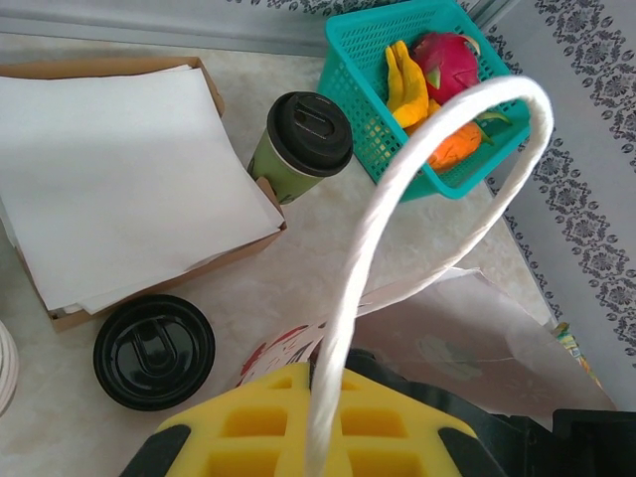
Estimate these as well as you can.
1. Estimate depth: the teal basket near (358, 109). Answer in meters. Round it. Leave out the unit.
0.48
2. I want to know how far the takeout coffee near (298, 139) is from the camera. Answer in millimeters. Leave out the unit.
343
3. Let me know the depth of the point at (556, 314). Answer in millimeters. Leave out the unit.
710
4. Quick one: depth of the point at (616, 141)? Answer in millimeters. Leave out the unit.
588
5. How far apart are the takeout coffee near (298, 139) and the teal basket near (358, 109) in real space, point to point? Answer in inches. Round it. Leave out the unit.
7
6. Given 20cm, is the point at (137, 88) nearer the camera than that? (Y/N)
N
